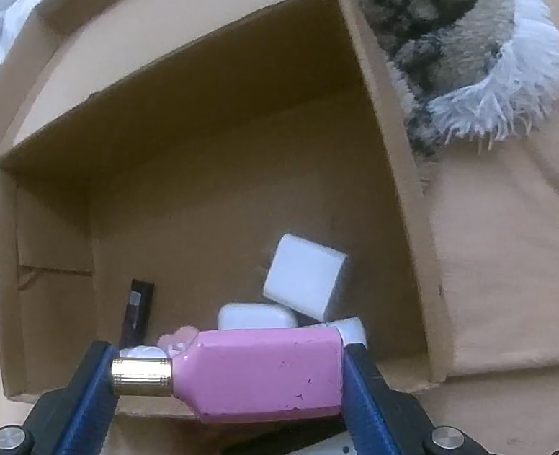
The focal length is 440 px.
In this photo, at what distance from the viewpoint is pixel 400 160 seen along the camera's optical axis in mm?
172

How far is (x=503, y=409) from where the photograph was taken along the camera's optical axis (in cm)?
20.0

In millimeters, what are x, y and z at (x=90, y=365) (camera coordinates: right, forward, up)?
(-44, 94, -33)

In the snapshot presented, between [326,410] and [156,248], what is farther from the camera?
[156,248]

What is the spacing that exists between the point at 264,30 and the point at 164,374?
0.580ft

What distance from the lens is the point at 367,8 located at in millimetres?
285

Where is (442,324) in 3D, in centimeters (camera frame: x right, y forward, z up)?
(6.6, 16.7, -3.8)

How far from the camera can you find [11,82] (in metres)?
0.323

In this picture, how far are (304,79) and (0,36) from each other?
55.0 centimetres

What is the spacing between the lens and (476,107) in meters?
0.258

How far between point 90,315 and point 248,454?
0.621ft

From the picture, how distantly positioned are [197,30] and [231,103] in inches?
2.71

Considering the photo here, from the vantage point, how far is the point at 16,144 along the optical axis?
27.6cm

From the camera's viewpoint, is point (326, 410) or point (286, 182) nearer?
point (326, 410)

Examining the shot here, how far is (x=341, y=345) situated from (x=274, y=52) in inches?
6.91

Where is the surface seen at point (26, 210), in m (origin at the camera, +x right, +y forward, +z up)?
(-0.200, 0.311, 0.014)

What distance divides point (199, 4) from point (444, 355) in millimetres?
230

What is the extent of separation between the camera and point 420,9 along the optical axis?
0.957ft

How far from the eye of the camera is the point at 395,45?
0.971 ft

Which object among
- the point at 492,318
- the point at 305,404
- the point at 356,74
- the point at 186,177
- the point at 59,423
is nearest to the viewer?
the point at 59,423

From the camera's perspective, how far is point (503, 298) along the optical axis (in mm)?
227

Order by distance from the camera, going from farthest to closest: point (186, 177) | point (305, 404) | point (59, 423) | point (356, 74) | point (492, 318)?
point (186, 177), point (356, 74), point (492, 318), point (305, 404), point (59, 423)

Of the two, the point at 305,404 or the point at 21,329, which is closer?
the point at 305,404
